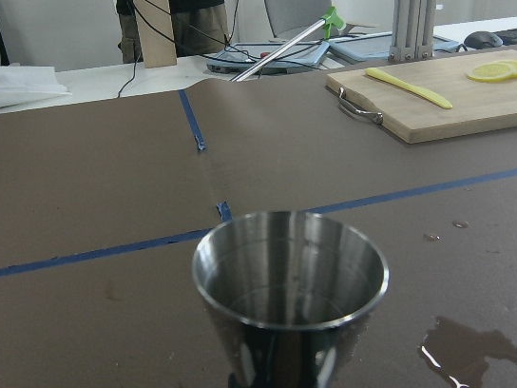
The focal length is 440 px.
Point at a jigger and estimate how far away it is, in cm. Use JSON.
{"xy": [290, 282], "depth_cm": 21.4}
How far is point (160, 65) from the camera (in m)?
1.269
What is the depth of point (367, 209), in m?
0.368
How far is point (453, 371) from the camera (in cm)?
22.9
